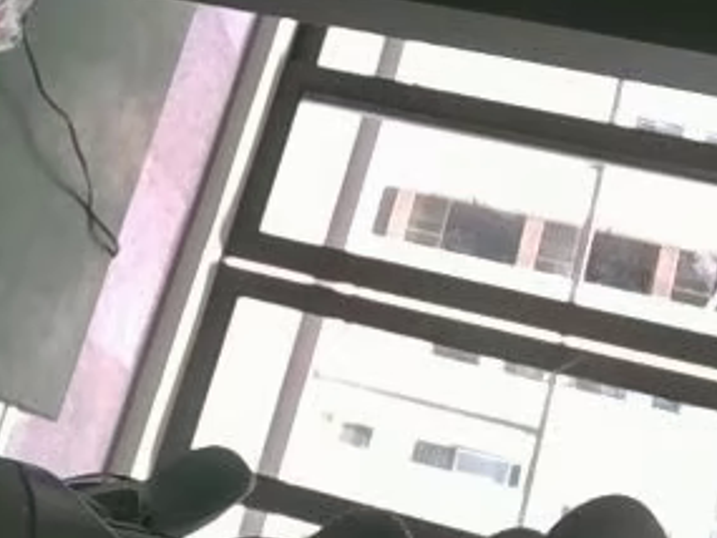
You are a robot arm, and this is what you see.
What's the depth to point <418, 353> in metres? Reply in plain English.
2.78m or so.

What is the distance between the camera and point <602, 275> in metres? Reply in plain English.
Its depth is about 2.81m.

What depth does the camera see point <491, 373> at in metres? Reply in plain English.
Roughly 2.74m.

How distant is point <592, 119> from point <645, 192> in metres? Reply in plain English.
Approximately 0.27m.

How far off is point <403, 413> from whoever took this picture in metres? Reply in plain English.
Around 2.74m.

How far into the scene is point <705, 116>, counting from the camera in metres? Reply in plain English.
Its depth is about 2.92m.

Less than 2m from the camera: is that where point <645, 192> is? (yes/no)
No

